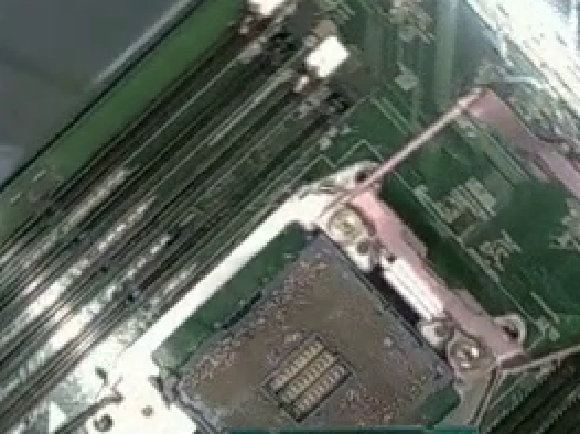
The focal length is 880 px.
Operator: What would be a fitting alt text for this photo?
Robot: A close-up of a green circuit board with a processor socket and a row of long slots.
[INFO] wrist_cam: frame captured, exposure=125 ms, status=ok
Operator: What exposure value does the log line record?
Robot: The log line records an exposure of 125 ms.
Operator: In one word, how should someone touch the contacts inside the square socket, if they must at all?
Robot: Gently
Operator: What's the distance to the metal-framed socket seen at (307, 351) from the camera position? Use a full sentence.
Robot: The depth at the metal-framed socket seen at (307, 351) is 0.23 meters.
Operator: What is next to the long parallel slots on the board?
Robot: The metal-framed processor socket is next to the long parallel slots.
